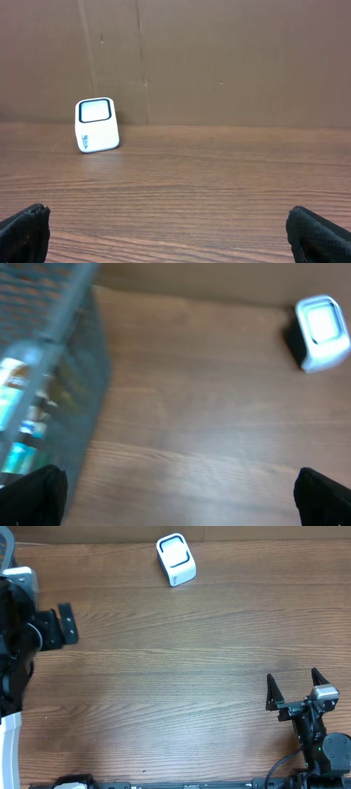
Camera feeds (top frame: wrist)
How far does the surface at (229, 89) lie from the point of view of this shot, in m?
0.587

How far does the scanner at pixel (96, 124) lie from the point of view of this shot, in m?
0.519

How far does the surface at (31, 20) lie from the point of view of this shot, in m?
0.598

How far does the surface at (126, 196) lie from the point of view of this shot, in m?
0.391

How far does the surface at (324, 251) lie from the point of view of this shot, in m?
0.074

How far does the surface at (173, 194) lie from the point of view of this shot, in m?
0.393

